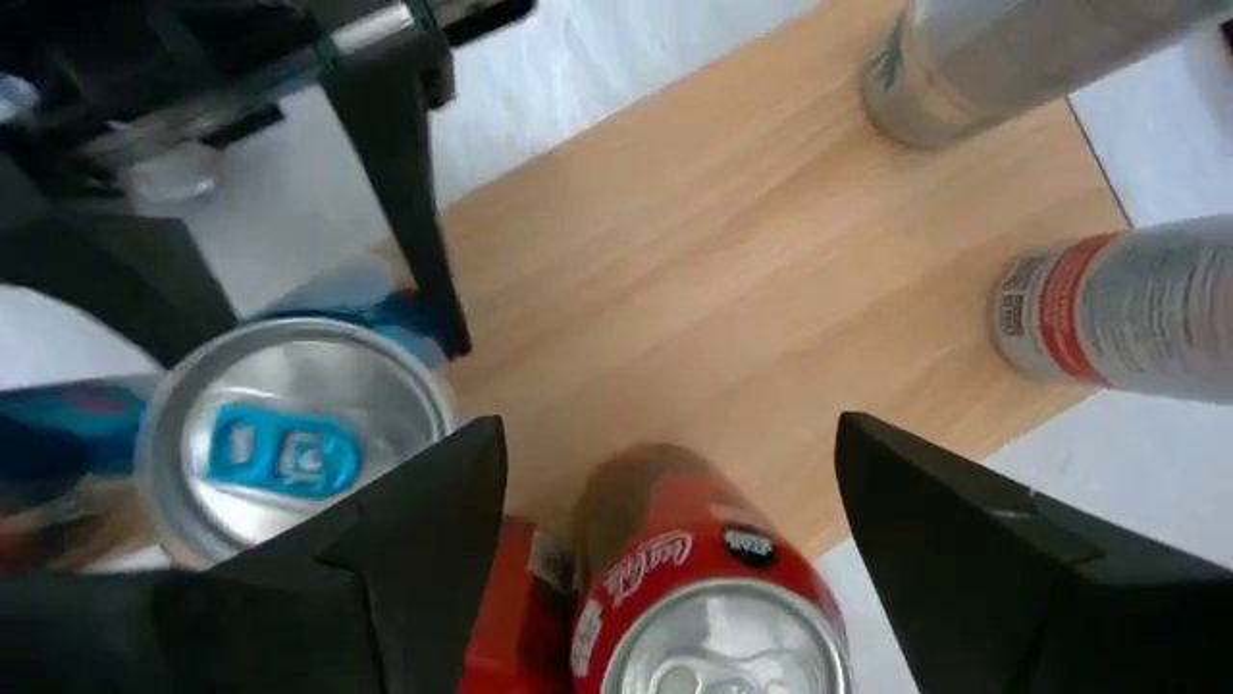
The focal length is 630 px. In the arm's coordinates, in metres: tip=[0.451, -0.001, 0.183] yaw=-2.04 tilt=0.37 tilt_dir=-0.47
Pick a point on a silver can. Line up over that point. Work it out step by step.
Silver can: pixel (301, 403)
Spot straight below the gripper: (638, 395)
Error right in the picture ≈ -0.065 m
Error up in the picture ≈ 0.009 m
Picture right, in the arm's axes = (cos(yaw), sin(yaw)) = (cos(-2.04), sin(-2.04)) = (-0.452, -0.892)
Picture up, in the arm's axes = (-sin(yaw), cos(yaw)) = (0.892, -0.452)
Move = error right × picture right + error up × picture up = -0.065 × (-0.452, -0.892) + 0.009 × (0.892, -0.452) = (0.037, 0.054) m
New position = tip + move = (0.451, -0.001) + (0.037, 0.054) = (0.488, 0.053) m
Distance to move = √(0.037² + 0.054²) = 0.065 m
Lined up to begin with (within 0.02 m)? 0.065 ≥ 0.02, so no
